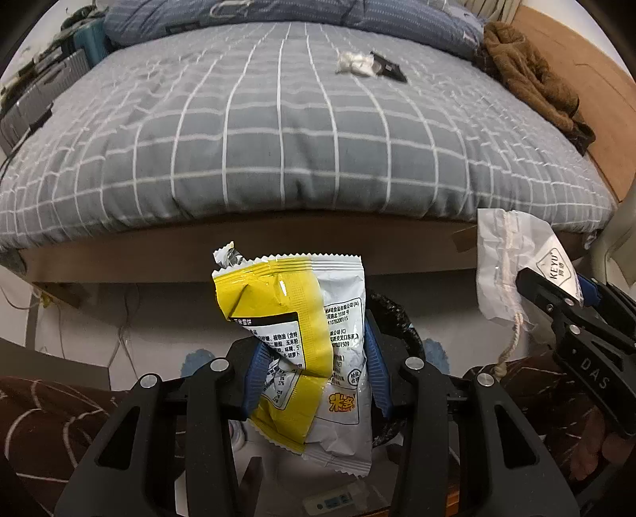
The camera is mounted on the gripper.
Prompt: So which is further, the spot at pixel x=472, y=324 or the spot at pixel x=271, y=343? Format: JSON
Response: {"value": "spot at pixel x=472, y=324"}

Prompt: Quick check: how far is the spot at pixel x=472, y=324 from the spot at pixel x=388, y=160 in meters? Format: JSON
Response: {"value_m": 0.700}

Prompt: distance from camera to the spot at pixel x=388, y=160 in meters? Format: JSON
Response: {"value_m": 0.197}

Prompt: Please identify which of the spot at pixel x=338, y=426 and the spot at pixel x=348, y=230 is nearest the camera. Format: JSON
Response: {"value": "spot at pixel x=338, y=426"}

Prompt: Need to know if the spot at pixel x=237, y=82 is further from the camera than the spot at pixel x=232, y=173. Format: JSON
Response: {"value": true}

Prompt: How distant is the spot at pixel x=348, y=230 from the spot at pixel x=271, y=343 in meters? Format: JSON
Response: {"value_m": 0.214}

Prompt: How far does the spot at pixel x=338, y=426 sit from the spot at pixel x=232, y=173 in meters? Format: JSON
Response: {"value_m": 0.188}

